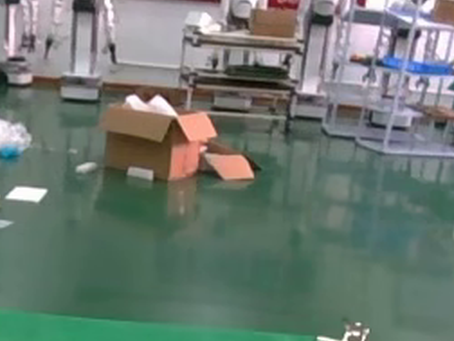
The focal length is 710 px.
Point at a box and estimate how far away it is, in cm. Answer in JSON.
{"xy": [157, 141], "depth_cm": 433.4}
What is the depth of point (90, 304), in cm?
283.2
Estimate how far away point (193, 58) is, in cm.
706.7
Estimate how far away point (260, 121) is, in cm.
657.9
